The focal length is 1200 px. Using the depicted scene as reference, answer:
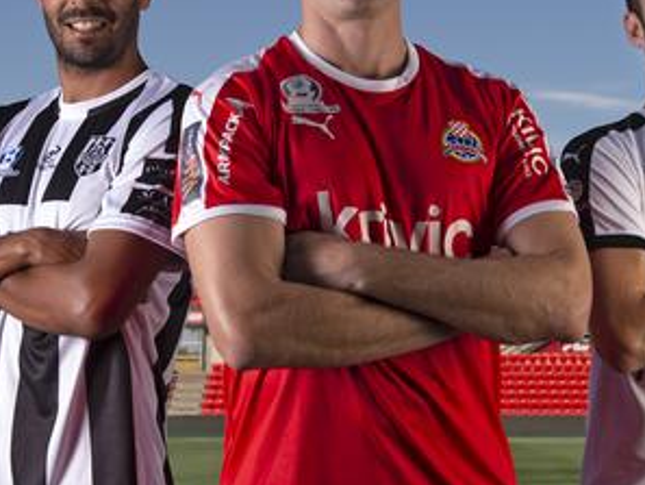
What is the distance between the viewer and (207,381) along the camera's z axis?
3676cm

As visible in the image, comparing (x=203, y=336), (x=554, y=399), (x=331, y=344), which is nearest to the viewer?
(x=331, y=344)

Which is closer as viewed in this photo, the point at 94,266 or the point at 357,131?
the point at 357,131

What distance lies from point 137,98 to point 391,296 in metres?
1.38

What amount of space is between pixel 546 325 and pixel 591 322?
1.97 feet

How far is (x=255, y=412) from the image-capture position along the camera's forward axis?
2403 millimetres

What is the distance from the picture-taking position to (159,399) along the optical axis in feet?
10.6

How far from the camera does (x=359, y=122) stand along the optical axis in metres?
2.52

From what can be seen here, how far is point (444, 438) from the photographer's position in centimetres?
235

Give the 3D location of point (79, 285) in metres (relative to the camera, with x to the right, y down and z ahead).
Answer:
(-0.61, 0.11, 3.04)

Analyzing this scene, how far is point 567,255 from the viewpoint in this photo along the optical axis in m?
2.56

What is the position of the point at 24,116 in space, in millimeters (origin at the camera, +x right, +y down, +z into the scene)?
(-889, -377, 3609)

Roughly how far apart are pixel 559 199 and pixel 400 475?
0.74 m

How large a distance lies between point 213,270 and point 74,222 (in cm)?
100

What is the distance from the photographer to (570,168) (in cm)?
326

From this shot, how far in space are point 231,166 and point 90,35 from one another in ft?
3.62

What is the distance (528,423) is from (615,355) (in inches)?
1009

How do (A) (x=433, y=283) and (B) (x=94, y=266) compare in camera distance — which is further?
(B) (x=94, y=266)

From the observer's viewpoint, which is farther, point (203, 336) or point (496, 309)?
point (203, 336)

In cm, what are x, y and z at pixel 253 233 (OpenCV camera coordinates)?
(-14, -2, 242)

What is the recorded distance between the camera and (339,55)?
2.60 metres

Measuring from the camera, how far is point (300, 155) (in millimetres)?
2486

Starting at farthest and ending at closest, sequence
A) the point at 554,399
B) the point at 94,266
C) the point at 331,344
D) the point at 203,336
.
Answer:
the point at 203,336 > the point at 554,399 > the point at 94,266 > the point at 331,344
